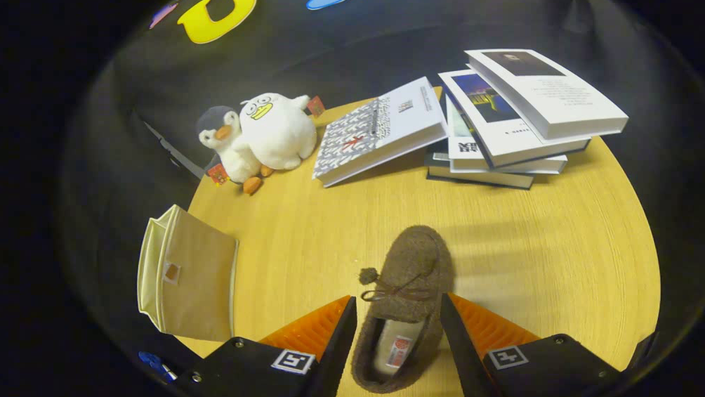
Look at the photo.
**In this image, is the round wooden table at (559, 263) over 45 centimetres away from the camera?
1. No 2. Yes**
1

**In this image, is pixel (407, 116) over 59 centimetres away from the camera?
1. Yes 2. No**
2

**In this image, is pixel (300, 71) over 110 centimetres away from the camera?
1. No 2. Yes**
1

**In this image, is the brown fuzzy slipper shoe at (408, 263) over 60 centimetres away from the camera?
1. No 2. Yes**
1

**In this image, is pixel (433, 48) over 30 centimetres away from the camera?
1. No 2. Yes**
2

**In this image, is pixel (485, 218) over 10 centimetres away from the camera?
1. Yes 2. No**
1

